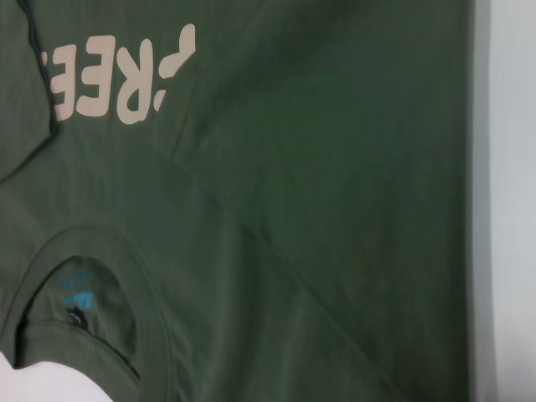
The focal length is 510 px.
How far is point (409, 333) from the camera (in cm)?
20.2
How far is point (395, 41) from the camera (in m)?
0.212
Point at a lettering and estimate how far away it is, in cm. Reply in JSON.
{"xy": [109, 81], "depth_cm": 33.0}
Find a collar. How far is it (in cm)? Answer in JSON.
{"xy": [146, 294], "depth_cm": 29.5}
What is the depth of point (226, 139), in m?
0.265
